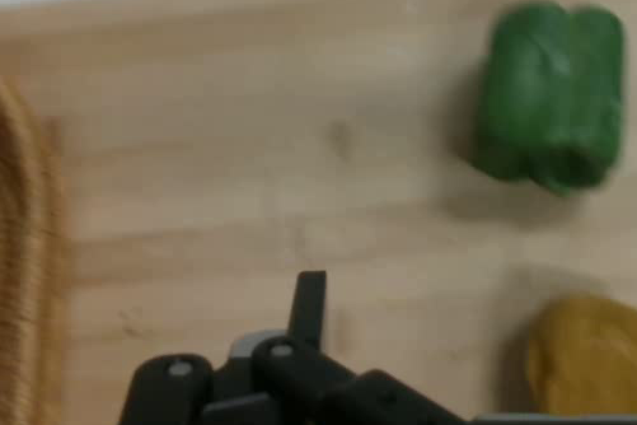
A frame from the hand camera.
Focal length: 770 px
the pepper @ (x=551, y=93) span across = 0.060 m
